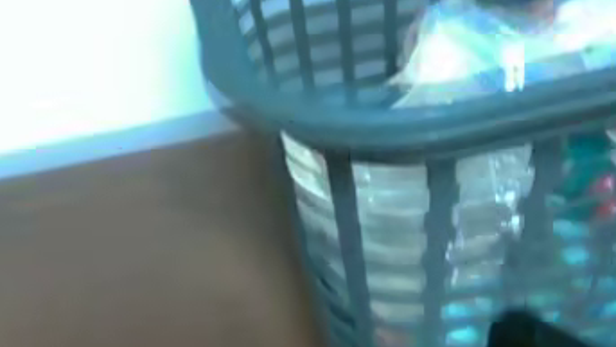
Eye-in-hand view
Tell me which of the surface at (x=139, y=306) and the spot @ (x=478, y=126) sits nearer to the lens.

the spot @ (x=478, y=126)

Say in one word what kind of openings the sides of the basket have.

Slats

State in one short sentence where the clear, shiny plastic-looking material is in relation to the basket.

The clear, shiny plastic-looking material is inside the basket.

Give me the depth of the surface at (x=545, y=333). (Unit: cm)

8.9 centimetres

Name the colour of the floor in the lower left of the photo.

Brown

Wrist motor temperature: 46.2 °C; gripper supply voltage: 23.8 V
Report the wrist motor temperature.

46.2 °C

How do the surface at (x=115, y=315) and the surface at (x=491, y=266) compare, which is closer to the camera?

the surface at (x=491, y=266)

